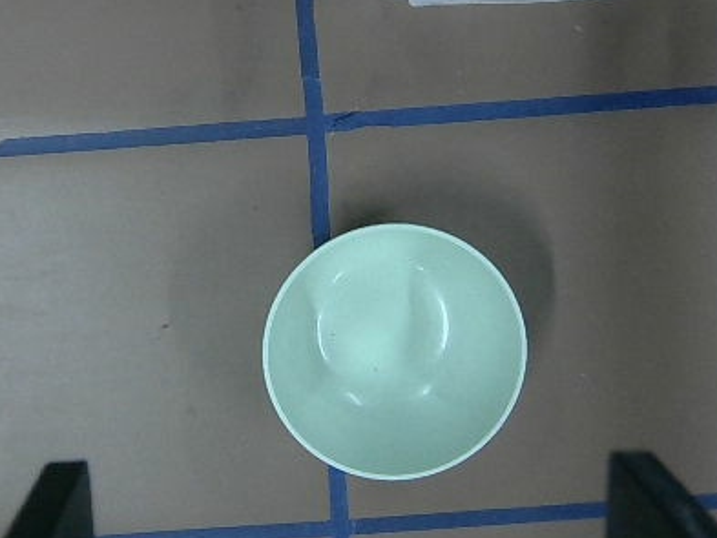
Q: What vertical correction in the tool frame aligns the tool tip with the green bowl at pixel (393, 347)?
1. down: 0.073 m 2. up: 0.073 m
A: 1
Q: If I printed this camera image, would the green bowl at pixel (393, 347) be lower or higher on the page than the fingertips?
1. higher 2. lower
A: 1
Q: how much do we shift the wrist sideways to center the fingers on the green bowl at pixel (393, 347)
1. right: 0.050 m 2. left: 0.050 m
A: 1
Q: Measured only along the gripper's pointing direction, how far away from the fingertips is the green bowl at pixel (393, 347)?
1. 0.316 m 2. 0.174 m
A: 1
